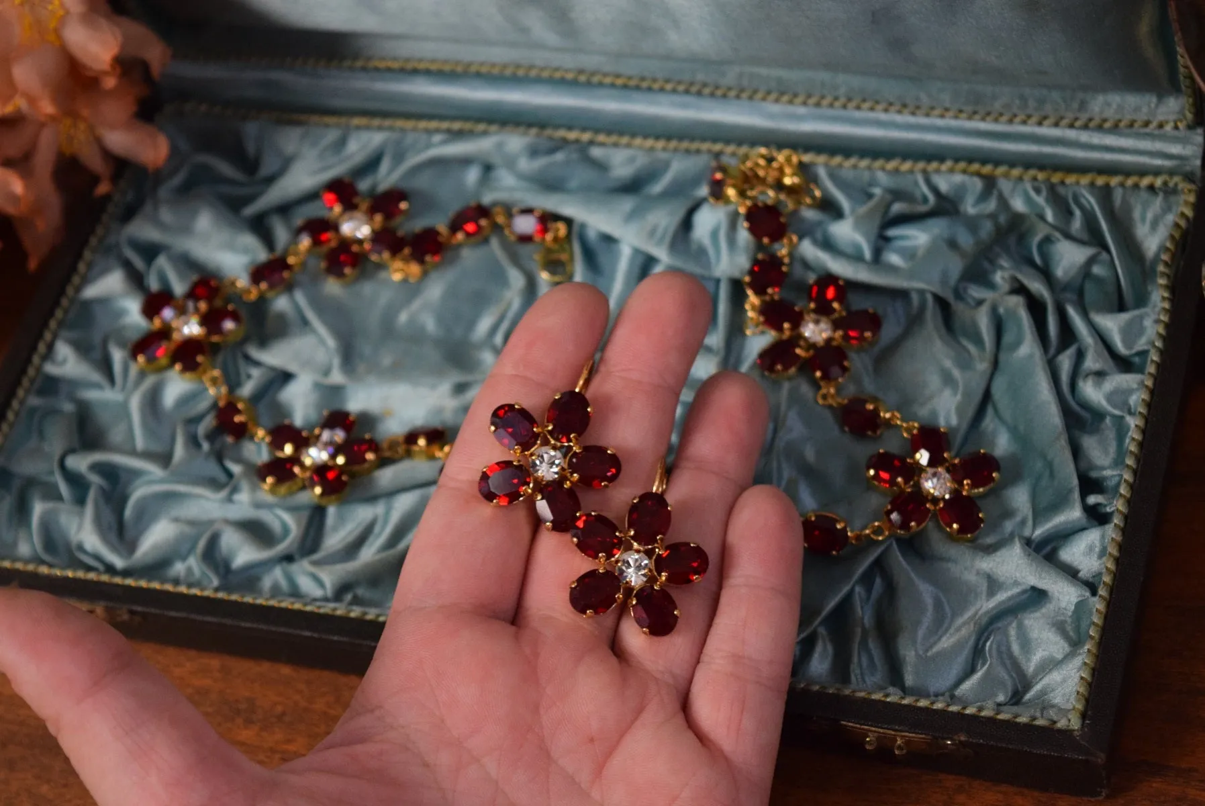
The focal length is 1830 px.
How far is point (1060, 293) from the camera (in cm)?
43.7
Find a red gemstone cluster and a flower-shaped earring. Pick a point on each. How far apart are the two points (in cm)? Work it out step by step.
Red gemstone cluster: pixel (547, 459), depth ≈ 38.2 cm
Flower-shaped earring: pixel (635, 563), depth ≈ 37.3 cm
Gap across the image ≈ 2.8 cm
Depth gap = 38.2 − 37.3 = 0.9 cm
Distance = √(gap across the image² + depth gap²) = √(2.8² + 0.9²) = 2.9 cm
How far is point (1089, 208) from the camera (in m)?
0.44
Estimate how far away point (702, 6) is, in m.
0.44
